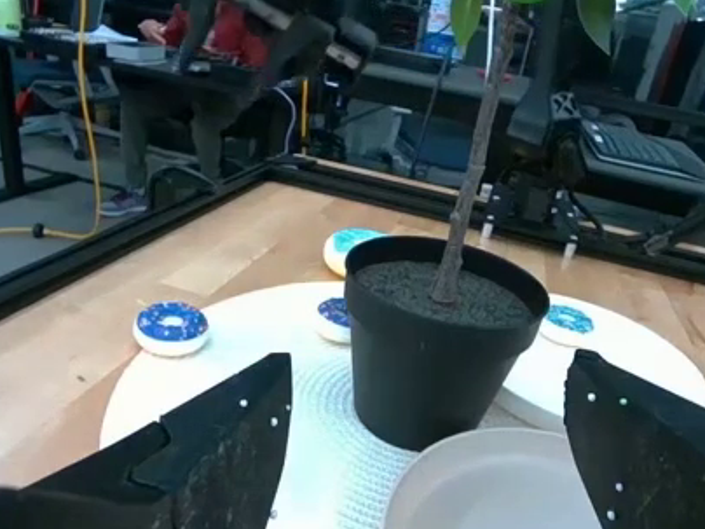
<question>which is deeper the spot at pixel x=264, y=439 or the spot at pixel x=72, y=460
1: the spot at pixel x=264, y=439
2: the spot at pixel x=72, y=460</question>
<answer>2</answer>
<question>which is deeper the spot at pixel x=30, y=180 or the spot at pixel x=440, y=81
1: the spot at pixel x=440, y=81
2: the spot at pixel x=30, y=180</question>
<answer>2</answer>
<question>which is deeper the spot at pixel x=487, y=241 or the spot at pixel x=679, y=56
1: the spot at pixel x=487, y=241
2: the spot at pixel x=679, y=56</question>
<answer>2</answer>
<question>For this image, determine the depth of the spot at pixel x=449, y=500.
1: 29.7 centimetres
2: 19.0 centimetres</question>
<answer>1</answer>
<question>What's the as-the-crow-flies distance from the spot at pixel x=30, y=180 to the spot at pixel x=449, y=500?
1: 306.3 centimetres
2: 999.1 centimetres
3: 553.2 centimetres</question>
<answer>1</answer>
